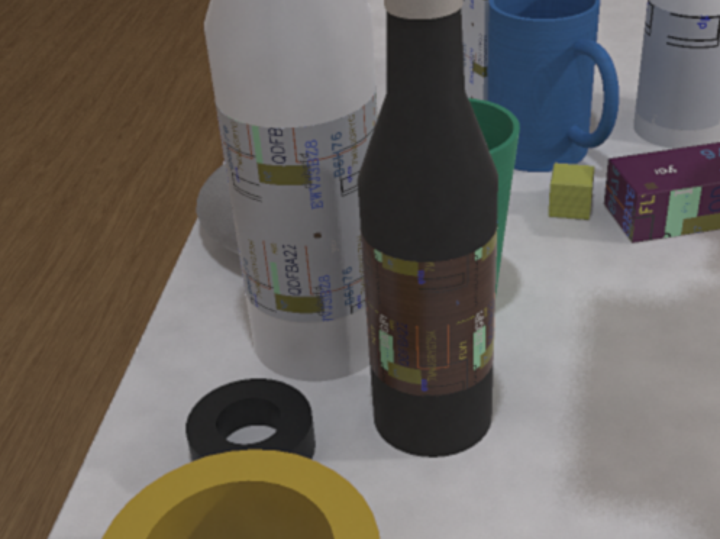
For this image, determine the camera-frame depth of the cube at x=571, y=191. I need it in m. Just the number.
0.645
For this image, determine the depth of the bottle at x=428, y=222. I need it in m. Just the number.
0.415
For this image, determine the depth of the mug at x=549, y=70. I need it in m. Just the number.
0.663
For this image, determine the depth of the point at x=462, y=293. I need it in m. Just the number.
0.439
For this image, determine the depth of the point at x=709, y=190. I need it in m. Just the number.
0.618
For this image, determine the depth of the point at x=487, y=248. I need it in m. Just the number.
0.437
